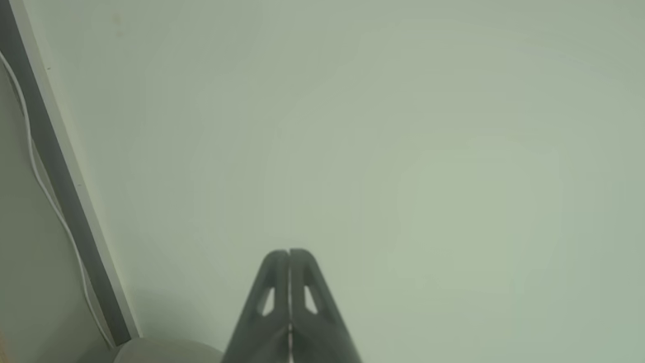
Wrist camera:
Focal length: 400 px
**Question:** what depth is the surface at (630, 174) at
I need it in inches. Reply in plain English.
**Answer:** The z-distance from the camera to the surface at (630, 174) is 29.8 inches.

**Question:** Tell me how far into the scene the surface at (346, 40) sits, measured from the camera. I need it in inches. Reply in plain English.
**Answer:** From the lens, the surface at (346, 40) is about 26.0 inches away.

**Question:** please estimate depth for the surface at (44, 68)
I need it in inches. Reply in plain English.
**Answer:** From where the picture was taken, the surface at (44, 68) is about 26.0 inches away.

